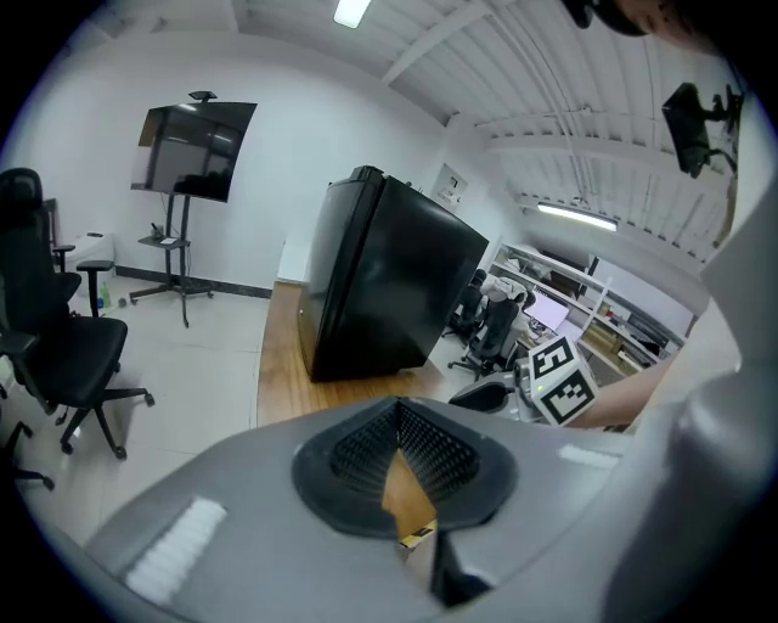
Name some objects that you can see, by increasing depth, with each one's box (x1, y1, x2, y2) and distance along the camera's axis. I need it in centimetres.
1. black mini fridge: [298, 167, 487, 381], 35.7 cm
2. black office chair: [447, 299, 519, 381], 173.7 cm
3. computer monitor: [524, 288, 569, 331], 201.9 cm
4. black office chair: [442, 285, 483, 343], 260.5 cm

